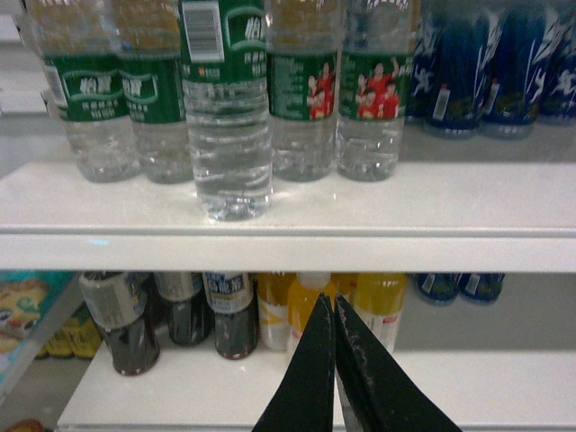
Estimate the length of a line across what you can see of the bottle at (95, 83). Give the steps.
Actual size ≈ 5.9 cm
Edges: (53, 96), (120, 77)
Apparent size = √((120 − 53)² + (96 − 77)²) = 70 px
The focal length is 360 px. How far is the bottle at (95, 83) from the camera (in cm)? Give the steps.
Distance = focal length × actual size / apparent size = 360 × 5.9 / 70 = 30.3 cm
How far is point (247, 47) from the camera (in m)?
0.224
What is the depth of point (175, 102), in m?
0.309
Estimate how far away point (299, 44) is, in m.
0.289
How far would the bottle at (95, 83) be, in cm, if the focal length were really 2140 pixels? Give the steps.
Distance = focal length × actual size / apparent size = 2140 × 5.9 / 70 = 180.4 cm
